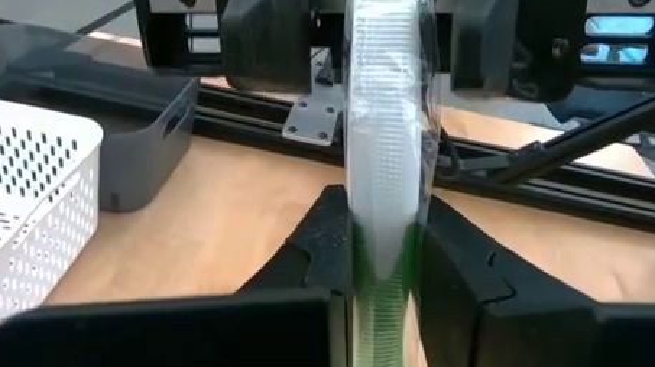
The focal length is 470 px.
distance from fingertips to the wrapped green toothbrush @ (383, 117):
3.4 centimeters.
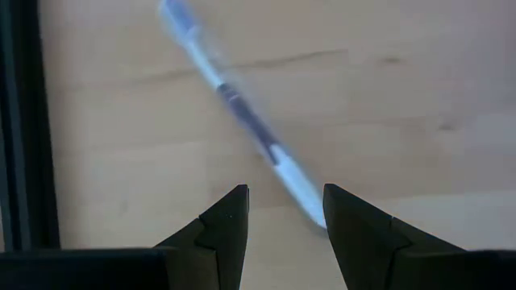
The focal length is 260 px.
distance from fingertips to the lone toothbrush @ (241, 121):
7.0 centimeters.
